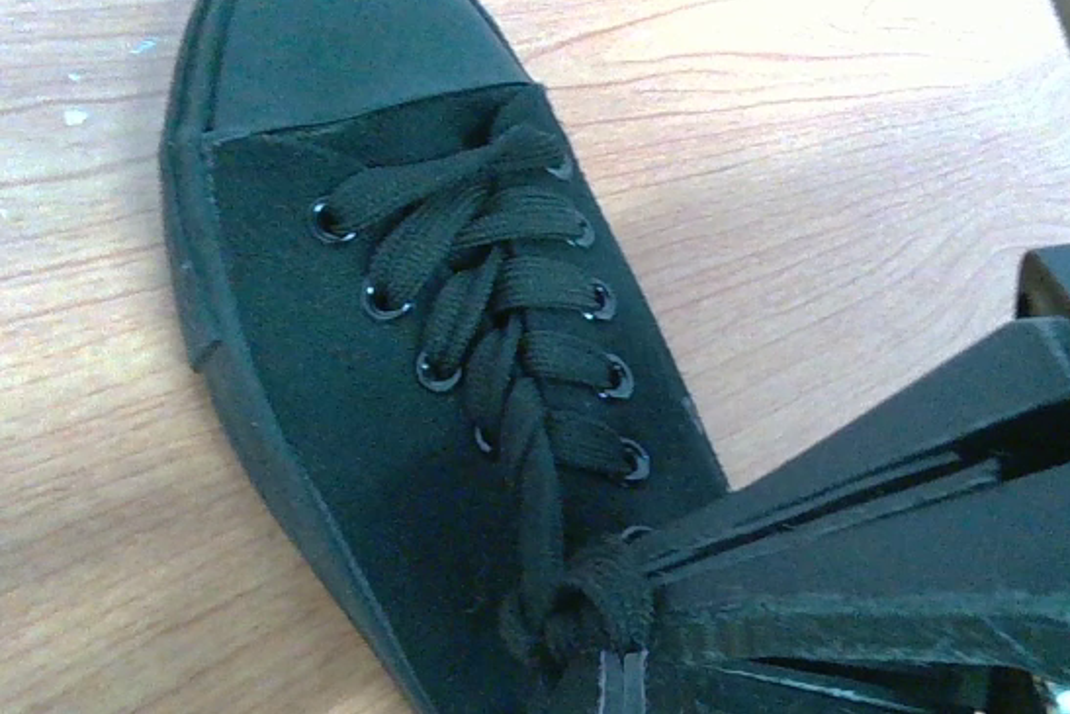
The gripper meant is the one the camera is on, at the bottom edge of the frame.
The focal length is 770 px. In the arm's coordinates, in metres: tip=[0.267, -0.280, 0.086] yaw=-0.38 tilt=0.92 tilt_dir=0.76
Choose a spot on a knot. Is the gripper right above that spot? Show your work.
Knot: pixel (597, 609)
Where the gripper would land: (501, 710)
Offset right in the picture ≈ -0.003 m
Offset up in the picture ≈ 0.012 m
Picture right, in the arm's axes = (cos(yaw), sin(yaw)) = (cos(-0.38), sin(-0.38)) = (0.929, -0.371)
Picture up, in the arm's axes = (-sin(yaw), cos(yaw)) = (0.371, 0.929)
Move = offset right × picture right + offset up × picture up = -0.003 × (0.929, -0.371) + 0.012 × (0.371, 0.929) = (0.002, 0.012) m
Goal = tip + move = (0.267, -0.280) + (0.002, 0.012) = (0.269, -0.268) m
Length of the move = √(0.002² + 0.012²) = 0.012 m
Lined up (within 0.02 m)? 0.012 < 0.02, so yes
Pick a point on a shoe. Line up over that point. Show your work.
Shoe: pixel (454, 403)
Where the gripper would land: (501, 710)
Offset right in the picture ≈ -0.014 m
Offset up in the picture ≈ 0.052 m
Picture right, in the arm's axes = (cos(yaw), sin(yaw)) = (cos(-0.38), sin(-0.38)) = (0.929, -0.371)
Picture up, in the arm's axes = (-sin(yaw), cos(yaw)) = (0.371, 0.929)
Move = offset right × picture right + offset up × picture up = -0.014 × (0.929, -0.371) + 0.052 × (0.371, 0.929) = (0.006, 0.054) m
Goal = tip + move = (0.267, -0.280) + (0.006, 0.054) = (0.273, -0.226) m
Length of the move = √(0.006² + 0.054²) = 0.054 m
Lined up already (within 0.02 m)? 0.054 ≥ 0.02, so no
